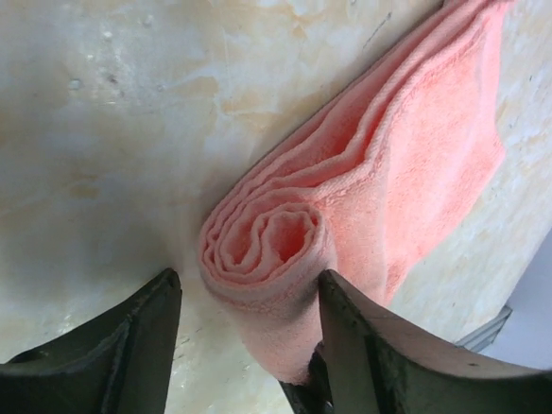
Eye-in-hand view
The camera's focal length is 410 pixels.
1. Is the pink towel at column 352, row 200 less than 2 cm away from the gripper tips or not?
No.
